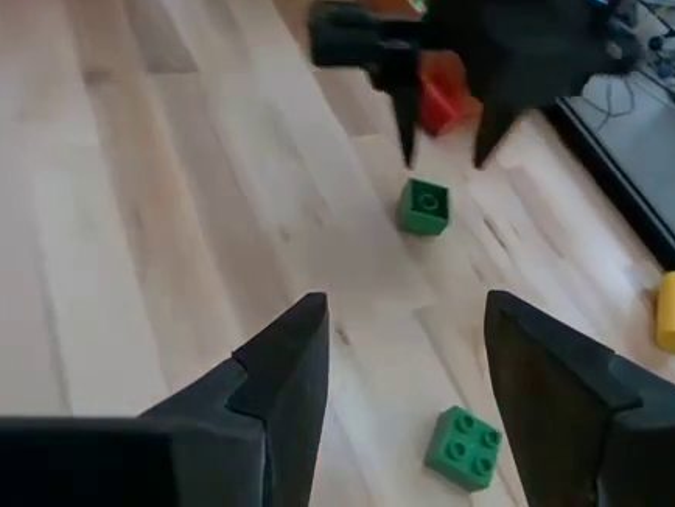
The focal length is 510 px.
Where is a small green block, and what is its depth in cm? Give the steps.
Pixel: (425, 206)
Edges: (423, 181), (423, 235)
Size in pixels = 235 - 181 = 54 px
Physical size ≈ 4.0 cm
Depth = focal length * physical size / size in pixels = 510 * 4.0 / 54 = 37.8 cm
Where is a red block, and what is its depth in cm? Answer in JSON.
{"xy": [440, 103], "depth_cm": 42.1}
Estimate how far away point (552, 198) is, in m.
0.438
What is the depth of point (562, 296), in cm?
37.8
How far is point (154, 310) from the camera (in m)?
0.278
